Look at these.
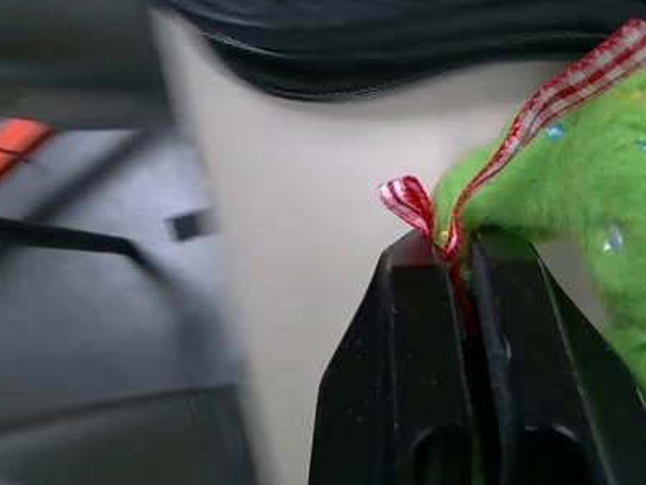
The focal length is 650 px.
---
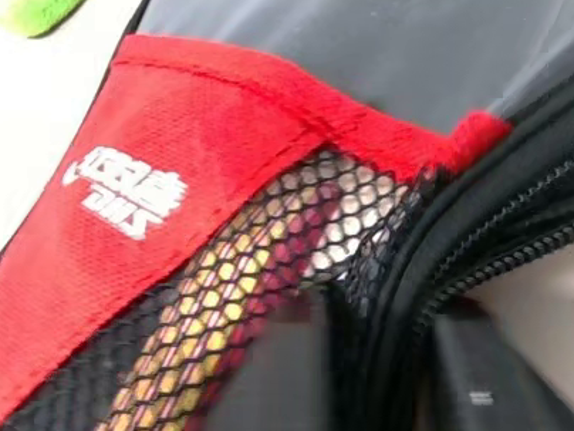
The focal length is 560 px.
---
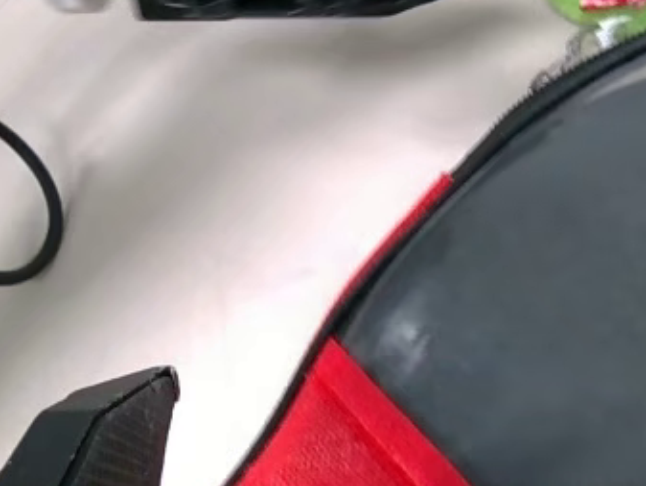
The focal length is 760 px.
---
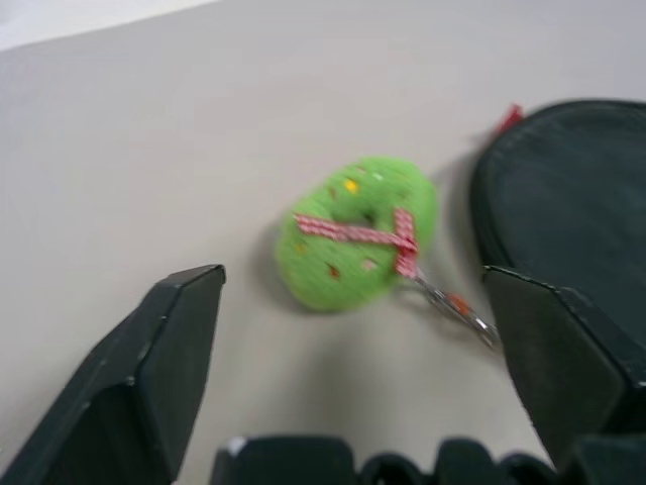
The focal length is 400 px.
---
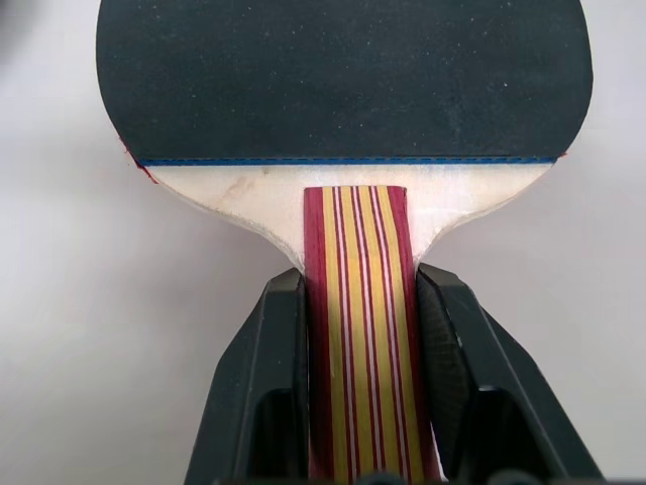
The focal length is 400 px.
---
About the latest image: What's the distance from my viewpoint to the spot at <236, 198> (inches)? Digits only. 3.8
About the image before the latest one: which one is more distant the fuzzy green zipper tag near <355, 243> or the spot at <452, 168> spot at <452, 168>
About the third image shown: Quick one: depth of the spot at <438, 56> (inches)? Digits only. 10.0
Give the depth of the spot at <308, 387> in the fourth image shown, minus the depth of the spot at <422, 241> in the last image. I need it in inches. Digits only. 1.6
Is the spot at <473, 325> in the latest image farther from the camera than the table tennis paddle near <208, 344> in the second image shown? no
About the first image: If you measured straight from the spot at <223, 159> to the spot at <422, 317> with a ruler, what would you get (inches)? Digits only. 3.5
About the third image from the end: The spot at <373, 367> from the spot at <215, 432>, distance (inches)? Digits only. 2.2
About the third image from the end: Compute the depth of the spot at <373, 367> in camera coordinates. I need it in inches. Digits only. 7.2
